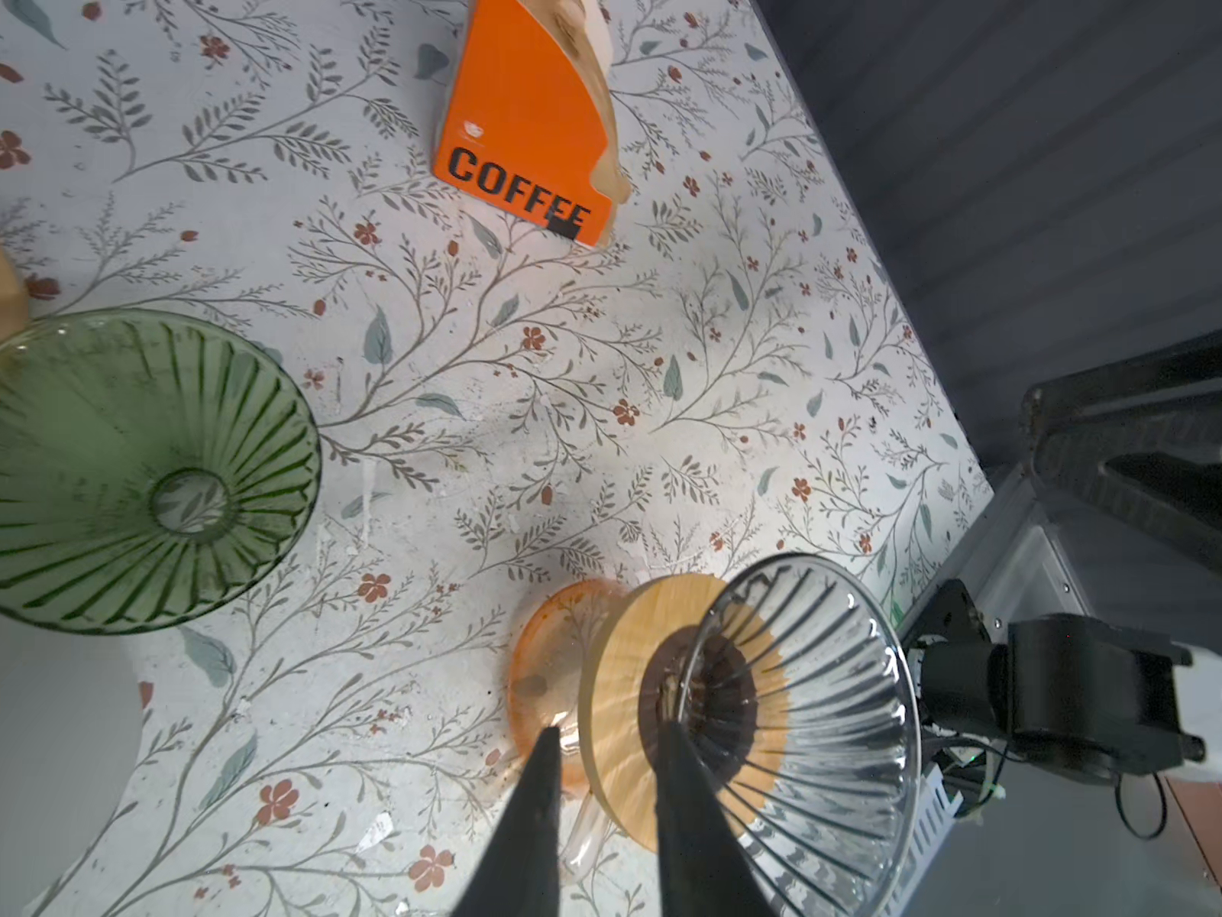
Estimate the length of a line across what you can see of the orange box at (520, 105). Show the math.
Actual span ≈ 8.8 cm
Opposite edges: (452, 88), (616, 131)
Apparent span = √((616 − 452)² + (131 − 88)²) = 170 px
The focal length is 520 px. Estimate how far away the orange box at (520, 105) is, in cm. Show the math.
Distance from the camera = focal length × actual span / apparent span = 520 × 8.8 / 170 = 26.9 cm
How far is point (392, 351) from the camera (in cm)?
28.3
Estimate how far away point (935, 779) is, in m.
0.406
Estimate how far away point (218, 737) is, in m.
0.213
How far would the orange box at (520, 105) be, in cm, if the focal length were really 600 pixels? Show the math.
Distance from the camera = focal length × actual span / apparent span = 600 × 8.8 / 170 = 31.1 cm
